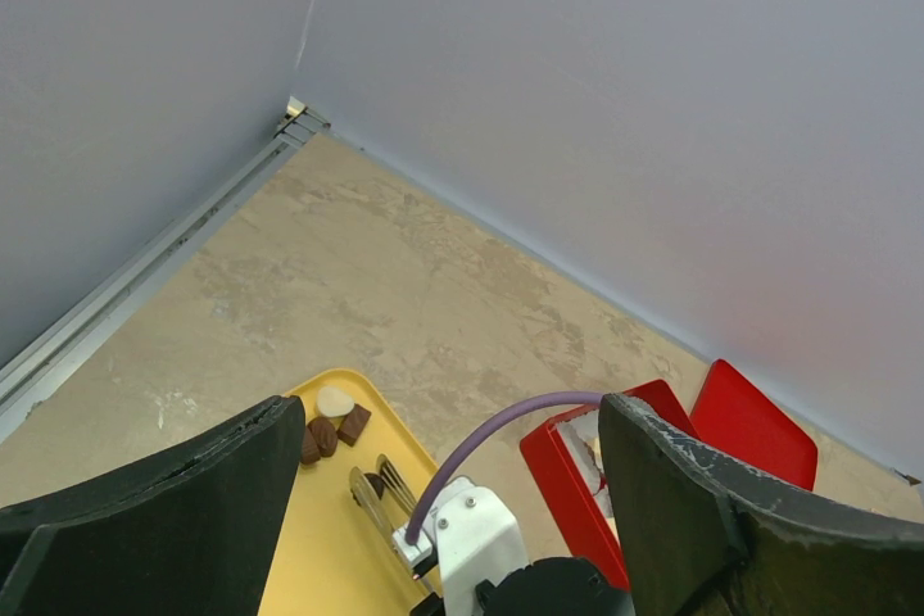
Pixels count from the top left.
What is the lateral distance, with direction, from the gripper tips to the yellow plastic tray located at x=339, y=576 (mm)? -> Left by 102mm
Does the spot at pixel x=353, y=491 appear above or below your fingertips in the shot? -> Below
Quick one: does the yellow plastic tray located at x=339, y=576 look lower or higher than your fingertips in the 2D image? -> Lower
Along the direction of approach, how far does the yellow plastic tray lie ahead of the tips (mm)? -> About 58mm
